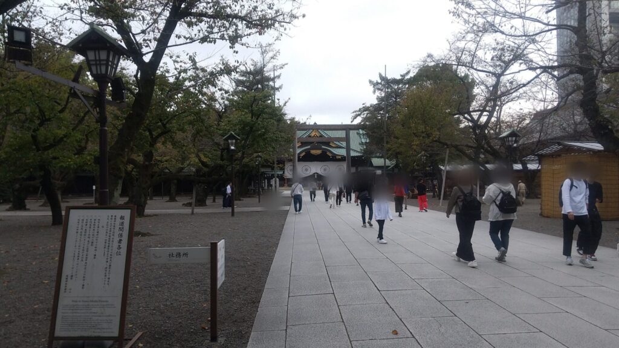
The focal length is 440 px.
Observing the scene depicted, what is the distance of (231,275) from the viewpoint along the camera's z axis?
25.0 feet

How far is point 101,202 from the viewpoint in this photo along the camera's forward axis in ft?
18.7

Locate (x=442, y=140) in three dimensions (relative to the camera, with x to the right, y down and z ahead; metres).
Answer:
(7.49, -1.89, 25.09)

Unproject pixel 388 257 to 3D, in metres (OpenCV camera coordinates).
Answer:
(1.55, 1.64, 8.75)

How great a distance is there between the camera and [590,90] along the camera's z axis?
1232 centimetres

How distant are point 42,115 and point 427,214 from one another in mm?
14753

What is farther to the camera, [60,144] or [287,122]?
[287,122]

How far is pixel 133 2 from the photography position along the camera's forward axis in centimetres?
913

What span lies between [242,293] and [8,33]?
4.44 m

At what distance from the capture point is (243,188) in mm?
44969

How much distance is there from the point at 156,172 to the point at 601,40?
2139 centimetres

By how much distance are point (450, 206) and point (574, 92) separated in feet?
22.9

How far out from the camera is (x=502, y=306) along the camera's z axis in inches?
208

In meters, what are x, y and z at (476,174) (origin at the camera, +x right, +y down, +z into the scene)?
(3.09, 0.02, 8.24)

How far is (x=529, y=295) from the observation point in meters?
5.75

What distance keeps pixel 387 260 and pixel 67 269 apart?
5665 millimetres

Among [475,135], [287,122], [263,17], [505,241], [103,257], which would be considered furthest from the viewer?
[287,122]

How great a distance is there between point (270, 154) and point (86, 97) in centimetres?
2315

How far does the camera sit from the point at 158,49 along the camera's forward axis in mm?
10219

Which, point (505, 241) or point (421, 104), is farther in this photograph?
point (421, 104)

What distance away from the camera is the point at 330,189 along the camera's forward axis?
80.9 ft

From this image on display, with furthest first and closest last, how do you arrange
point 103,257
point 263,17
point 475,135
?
1. point 475,135
2. point 263,17
3. point 103,257

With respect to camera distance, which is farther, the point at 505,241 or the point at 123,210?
the point at 505,241
